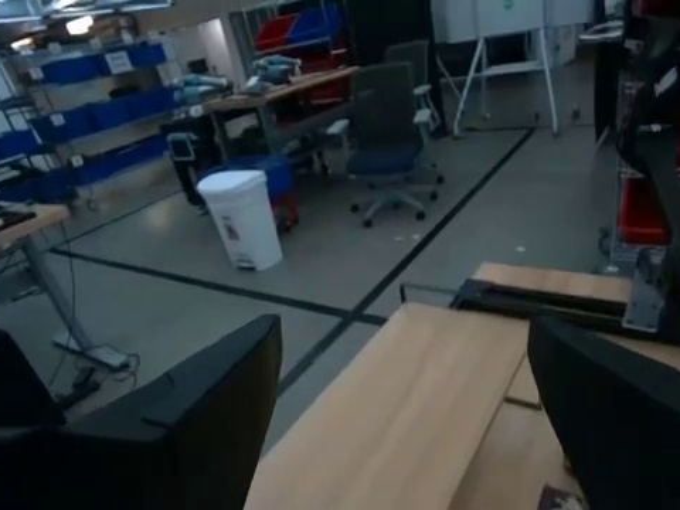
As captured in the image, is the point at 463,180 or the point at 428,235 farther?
the point at 463,180

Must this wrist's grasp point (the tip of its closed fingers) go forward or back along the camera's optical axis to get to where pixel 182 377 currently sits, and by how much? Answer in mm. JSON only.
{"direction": "back", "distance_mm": 33}

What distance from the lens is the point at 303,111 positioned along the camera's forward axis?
12.882 feet

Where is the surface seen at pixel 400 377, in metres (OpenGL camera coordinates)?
(0.073, -0.148, -0.548)

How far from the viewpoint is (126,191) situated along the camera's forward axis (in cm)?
547.9

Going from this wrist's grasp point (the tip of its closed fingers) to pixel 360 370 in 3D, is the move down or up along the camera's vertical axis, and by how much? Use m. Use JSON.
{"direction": "down", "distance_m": 0.125}

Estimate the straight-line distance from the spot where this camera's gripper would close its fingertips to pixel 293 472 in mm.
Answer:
413

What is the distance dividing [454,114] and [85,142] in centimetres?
417.1

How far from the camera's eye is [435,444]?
45.3cm

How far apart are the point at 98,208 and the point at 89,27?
81.88 inches

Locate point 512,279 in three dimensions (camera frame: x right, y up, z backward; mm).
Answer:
(365, -52, -946)

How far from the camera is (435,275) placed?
254.5 cm

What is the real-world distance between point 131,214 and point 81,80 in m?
1.69

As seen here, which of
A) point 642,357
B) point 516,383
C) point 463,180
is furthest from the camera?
point 463,180

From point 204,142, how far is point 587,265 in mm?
3012

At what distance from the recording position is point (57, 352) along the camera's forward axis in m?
2.68

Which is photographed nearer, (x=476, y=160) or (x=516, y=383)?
(x=516, y=383)

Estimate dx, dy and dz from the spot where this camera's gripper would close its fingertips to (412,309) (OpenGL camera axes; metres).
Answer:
(0.090, -0.060, -0.557)

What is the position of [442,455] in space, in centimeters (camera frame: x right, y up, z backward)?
(10.1, -19.6, -43.9)

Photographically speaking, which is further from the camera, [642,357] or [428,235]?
[428,235]

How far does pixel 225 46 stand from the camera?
5574mm

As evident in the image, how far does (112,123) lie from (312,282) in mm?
3997

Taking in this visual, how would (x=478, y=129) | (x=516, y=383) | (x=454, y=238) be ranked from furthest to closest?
1. (x=478, y=129)
2. (x=454, y=238)
3. (x=516, y=383)

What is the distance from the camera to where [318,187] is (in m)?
4.38

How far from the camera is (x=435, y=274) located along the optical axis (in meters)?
2.56

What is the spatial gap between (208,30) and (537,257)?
4.91 meters

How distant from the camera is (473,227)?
2.97 metres
